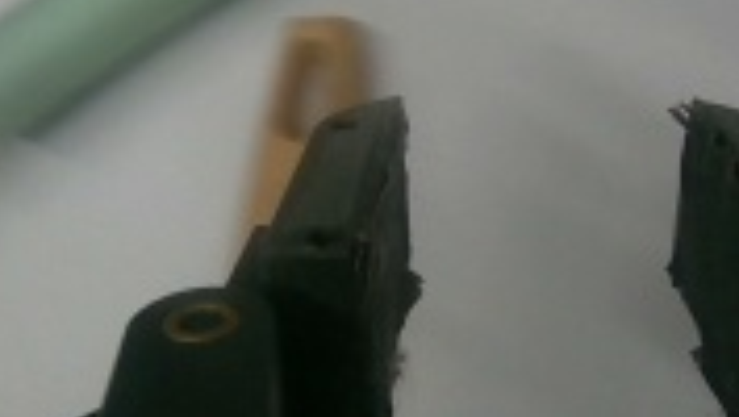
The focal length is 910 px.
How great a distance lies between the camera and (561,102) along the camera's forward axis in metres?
0.18

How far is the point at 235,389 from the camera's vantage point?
0.07 metres

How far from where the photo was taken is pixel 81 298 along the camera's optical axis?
19.2 cm

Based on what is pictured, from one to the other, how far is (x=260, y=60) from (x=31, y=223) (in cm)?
6.0

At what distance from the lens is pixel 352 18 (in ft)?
0.64

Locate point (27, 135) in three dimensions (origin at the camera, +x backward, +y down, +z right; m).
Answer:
(-0.207, -0.017, -0.075)

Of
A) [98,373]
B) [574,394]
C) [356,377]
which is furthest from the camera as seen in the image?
[98,373]

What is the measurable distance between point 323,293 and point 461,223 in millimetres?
102

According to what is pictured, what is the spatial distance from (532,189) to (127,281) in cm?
8.4

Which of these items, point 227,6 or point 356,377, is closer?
point 356,377

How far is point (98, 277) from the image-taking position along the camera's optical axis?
0.633 ft

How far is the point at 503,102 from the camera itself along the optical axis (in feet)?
0.60

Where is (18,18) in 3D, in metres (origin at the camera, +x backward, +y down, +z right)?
(-0.194, -0.040, -0.073)

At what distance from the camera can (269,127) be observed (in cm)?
17.7

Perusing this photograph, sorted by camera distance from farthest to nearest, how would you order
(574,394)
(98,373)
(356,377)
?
(98,373), (574,394), (356,377)

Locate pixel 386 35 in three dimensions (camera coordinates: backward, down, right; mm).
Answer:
(-192, -37, 4)

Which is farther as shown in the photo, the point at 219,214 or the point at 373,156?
the point at 219,214

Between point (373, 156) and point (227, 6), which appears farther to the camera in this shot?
point (227, 6)

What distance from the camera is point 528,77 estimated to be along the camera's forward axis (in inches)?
7.15

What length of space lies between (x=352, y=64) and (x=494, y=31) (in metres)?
0.03

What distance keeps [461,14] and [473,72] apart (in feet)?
0.05

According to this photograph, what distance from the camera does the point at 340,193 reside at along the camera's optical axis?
8.7cm

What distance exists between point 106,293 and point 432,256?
0.221 feet
